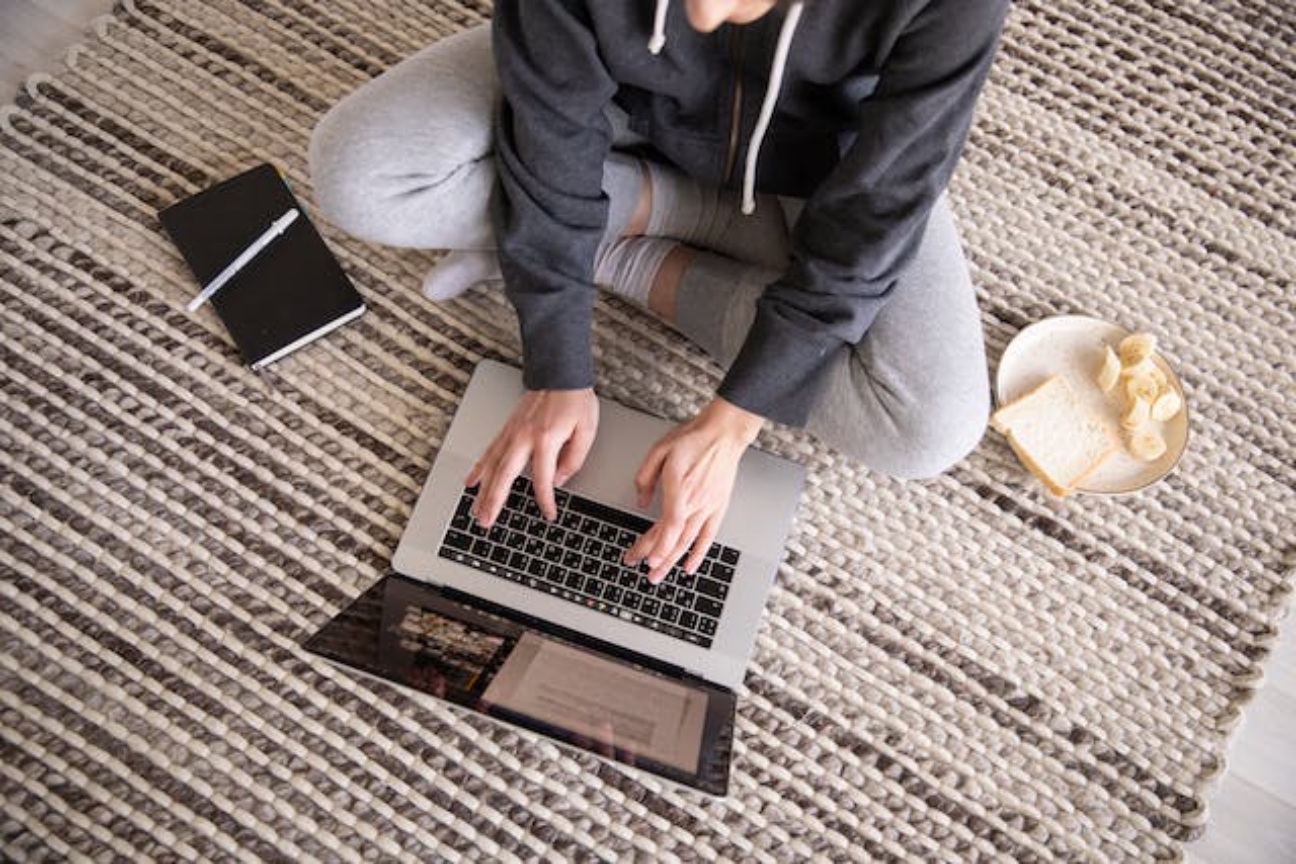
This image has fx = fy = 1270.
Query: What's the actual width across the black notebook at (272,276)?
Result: 12.6 cm
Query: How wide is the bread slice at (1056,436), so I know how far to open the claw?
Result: 10.2 cm
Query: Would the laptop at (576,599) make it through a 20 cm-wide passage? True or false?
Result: False
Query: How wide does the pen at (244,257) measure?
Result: 1.0 cm
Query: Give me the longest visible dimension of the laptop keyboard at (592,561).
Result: 25.3 cm
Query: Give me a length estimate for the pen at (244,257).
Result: 14.4 cm
